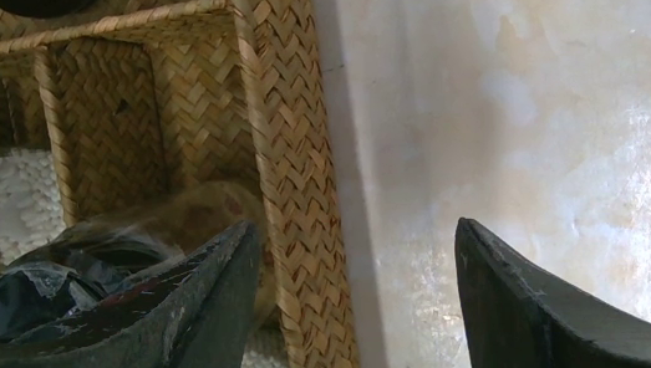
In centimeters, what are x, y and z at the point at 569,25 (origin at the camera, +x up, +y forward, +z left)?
(5.9, 19.1, -9.1)

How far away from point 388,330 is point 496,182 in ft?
0.263

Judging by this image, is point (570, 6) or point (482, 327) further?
point (570, 6)

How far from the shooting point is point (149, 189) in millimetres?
250

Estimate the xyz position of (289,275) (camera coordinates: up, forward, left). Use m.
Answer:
(-0.030, 0.184, 0.012)

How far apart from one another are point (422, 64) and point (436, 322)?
0.357ft

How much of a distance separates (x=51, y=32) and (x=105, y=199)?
0.067 m

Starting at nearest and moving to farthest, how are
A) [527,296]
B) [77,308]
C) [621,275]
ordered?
[527,296]
[77,308]
[621,275]

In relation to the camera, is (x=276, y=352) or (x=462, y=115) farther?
(x=276, y=352)

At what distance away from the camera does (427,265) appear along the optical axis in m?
0.226

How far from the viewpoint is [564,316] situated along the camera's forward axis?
0.081 metres

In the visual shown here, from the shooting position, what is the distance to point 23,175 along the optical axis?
0.775ft

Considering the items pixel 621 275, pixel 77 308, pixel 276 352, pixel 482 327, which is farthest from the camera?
pixel 276 352

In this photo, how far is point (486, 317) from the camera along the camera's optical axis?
0.112m

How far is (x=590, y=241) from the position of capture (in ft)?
0.660

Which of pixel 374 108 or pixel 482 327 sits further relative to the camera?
pixel 374 108

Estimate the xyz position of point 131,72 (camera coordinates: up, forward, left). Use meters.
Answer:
(0.049, 0.240, 0.084)

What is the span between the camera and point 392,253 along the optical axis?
23.0 centimetres

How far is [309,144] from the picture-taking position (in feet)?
0.664

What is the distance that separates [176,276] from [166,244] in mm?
65

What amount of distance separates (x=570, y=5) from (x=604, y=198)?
7.4 centimetres

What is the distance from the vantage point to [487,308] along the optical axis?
0.367 feet
